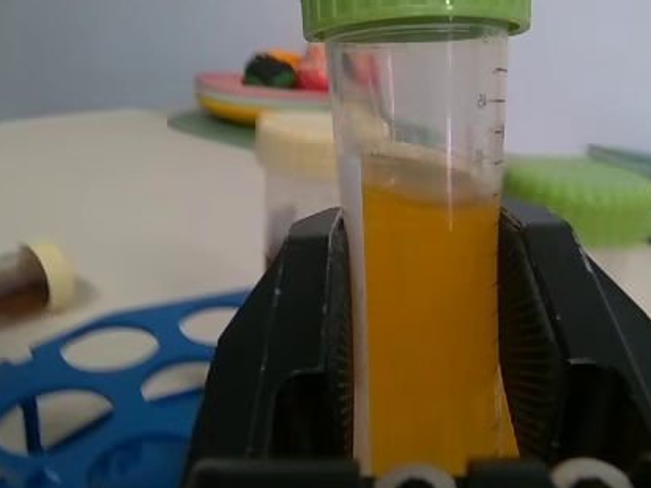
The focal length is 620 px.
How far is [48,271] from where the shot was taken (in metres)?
0.287

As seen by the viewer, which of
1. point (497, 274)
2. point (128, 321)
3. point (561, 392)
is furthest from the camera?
point (128, 321)

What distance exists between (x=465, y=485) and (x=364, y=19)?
0.055 m

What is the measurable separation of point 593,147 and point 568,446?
0.581m

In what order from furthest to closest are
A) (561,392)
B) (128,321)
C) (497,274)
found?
(128,321)
(497,274)
(561,392)

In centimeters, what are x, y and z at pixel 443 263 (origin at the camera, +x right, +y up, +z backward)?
(1.6, -0.3, -8.5)

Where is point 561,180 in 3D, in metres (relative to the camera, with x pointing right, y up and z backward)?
(0.048, 0.013, -0.124)

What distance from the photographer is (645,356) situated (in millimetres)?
63

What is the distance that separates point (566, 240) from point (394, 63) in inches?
1.26

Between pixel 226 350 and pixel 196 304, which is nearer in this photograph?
pixel 226 350

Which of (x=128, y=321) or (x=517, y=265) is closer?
(x=517, y=265)

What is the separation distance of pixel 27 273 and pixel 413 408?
238 millimetres

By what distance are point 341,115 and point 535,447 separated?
0.164 feet

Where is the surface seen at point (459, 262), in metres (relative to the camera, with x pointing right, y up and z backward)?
(0.019, -0.002, -0.086)

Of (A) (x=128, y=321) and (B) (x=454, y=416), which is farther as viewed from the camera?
(A) (x=128, y=321)

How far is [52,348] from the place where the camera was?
0.618 ft

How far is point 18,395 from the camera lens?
0.166 metres

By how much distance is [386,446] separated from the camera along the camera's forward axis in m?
0.094

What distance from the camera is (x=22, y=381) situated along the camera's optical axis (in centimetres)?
17.2

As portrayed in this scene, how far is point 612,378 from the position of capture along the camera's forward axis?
0.063 m

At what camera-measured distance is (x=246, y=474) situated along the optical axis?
0.060m

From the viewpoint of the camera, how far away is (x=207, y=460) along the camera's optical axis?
0.062 meters
